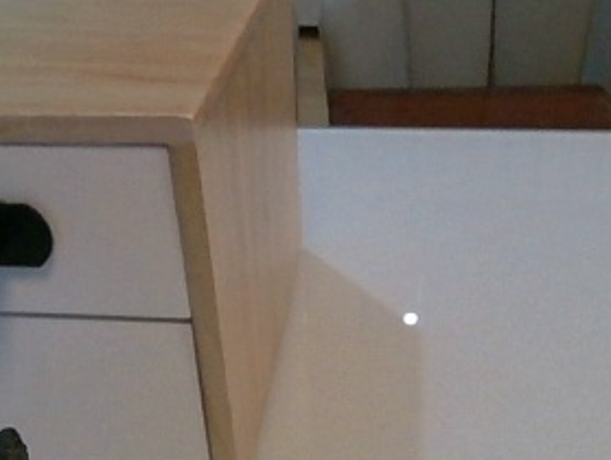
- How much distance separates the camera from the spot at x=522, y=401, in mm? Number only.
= 527
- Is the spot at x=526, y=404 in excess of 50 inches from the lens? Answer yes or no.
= no
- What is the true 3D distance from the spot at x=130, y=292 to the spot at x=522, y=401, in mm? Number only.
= 270
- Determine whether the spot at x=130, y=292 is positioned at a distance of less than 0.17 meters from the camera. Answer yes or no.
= no
